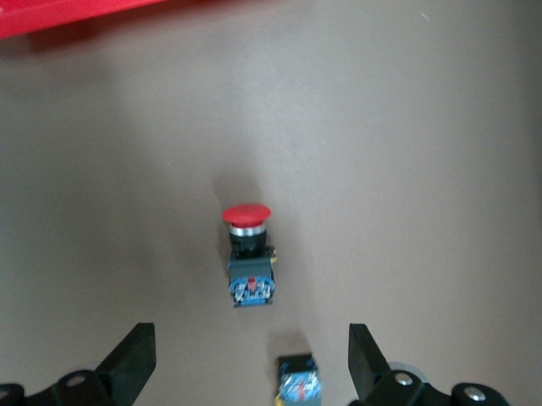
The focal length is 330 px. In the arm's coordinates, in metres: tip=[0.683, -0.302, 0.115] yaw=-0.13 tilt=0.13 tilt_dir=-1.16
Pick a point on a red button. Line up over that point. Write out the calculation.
Red button: pixel (249, 254)
Spot straight below the gripper: (252, 263)
Offset right in the image: about -0.002 m
Offset up in the image: about 0.007 m
Image right, in the arm's axes = (cos(yaw), sin(yaw)) = (cos(-0.13), sin(-0.13)) = (0.992, -0.130)
Image up, in the arm's axes = (-sin(yaw), cos(yaw)) = (0.130, 0.992)
Move = offset right * image right + offset up * image up = -0.002 * (0.992, -0.130) + 0.007 * (0.130, 0.992) = (-0.001, 0.007) m
Target = tip + move = (0.683, -0.302) + (-0.001, 0.007) = (0.682, -0.295) m
Length of the move = sqrt((-0.001)^2 + 0.007^2) = 0.007 m
Lined up already (within 0.02 m)? 0.007 < 0.02, so yes
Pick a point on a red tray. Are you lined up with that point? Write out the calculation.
Red tray: pixel (68, 15)
Spot straight below the gripper: (252, 263)
Offset right in the image: about -0.117 m
Offset up in the image: about 0.177 m
Image right, in the arm's axes = (cos(yaw), sin(yaw)) = (cos(-0.13), sin(-0.13)) = (0.992, -0.130)
Image up, in the arm's axes = (-sin(yaw), cos(yaw)) = (0.130, 0.992)
Move = offset right * image right + offset up * image up = -0.117 * (0.992, -0.130) + 0.177 * (0.130, 0.992) = (-0.093, 0.191) m
Target = tip + move = (0.683, -0.302) + (-0.093, 0.191) = (0.590, -0.111) m
Length of the move = sqrt((-0.093)^2 + 0.191^2) = 0.212 m
Lined up (within 0.02 m)? 0.212 >= 0.02, so no
